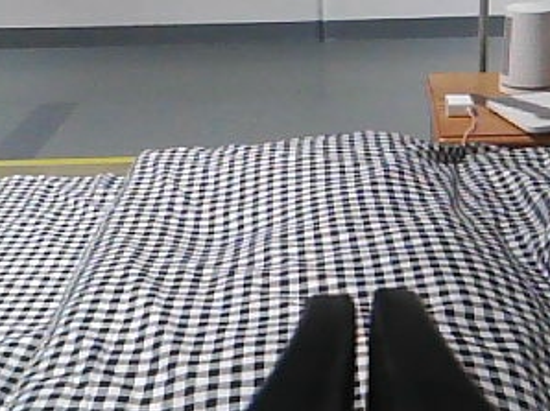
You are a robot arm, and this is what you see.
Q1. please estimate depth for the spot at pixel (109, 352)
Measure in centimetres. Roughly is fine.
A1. 91

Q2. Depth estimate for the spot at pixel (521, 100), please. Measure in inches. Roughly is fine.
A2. 72

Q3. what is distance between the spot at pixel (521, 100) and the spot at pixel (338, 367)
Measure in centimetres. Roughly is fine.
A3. 181

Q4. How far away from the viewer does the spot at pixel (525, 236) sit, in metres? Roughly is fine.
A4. 1.16

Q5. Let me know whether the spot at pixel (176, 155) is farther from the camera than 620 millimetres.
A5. yes

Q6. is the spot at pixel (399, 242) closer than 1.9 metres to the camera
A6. yes

